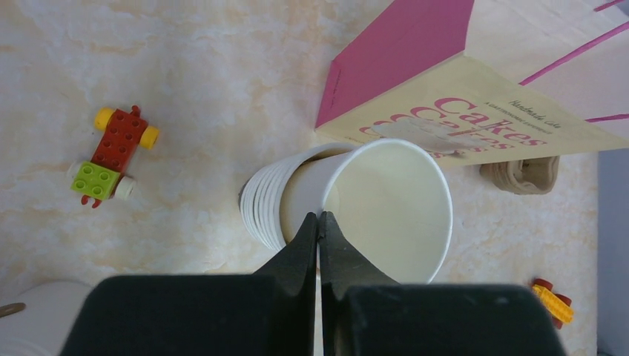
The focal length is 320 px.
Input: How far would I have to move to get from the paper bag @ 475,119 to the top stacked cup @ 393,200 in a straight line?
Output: Approx. 14.6 centimetres
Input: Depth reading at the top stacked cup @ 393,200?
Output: Approx. 20.6 centimetres
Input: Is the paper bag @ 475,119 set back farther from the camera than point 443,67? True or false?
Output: True
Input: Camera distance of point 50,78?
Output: Approx. 35.1 centimetres
